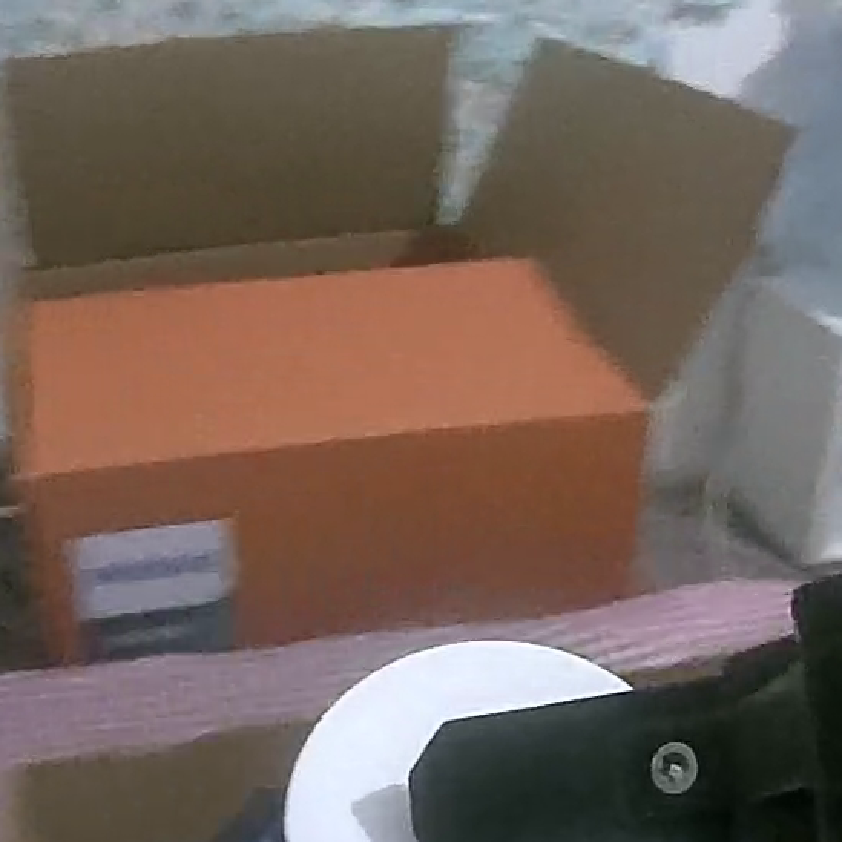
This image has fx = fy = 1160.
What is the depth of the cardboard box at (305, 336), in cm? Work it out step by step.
Physical size ≈ 46.6 cm
Endpoints: (3, 354), (706, 313)
Size in pixels = √((706 - 3)² + (354 - 313)²) = 704 px
Depth = focal length · physical size / size in pixels = 1160 · 46.6 / 704 = 76.8 cm
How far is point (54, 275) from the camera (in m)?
0.96
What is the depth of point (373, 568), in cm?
73.8
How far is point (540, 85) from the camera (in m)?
0.97
